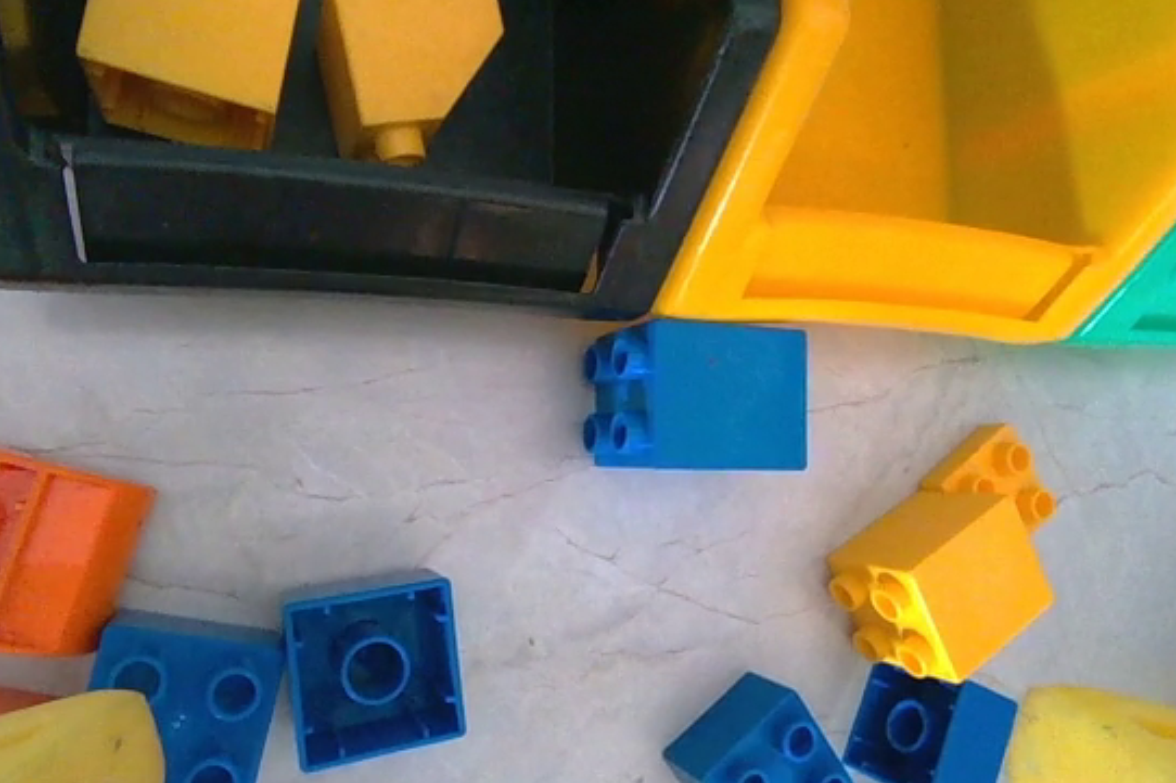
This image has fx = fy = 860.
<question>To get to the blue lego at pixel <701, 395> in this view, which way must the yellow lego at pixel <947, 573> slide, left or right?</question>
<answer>left</answer>
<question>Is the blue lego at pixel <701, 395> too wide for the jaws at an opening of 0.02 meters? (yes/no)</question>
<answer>yes</answer>
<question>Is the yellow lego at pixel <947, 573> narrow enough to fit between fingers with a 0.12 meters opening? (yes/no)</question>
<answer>yes</answer>
